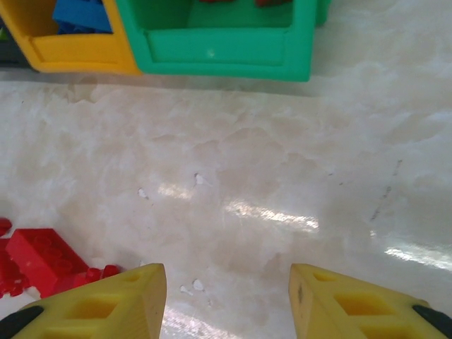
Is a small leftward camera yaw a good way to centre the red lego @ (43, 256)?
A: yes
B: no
A
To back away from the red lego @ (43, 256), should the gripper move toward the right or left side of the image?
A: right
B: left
A
